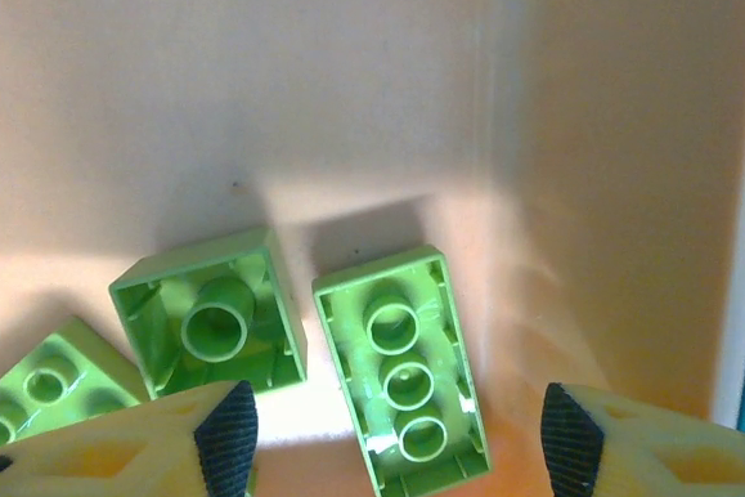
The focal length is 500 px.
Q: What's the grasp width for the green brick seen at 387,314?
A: 31 mm
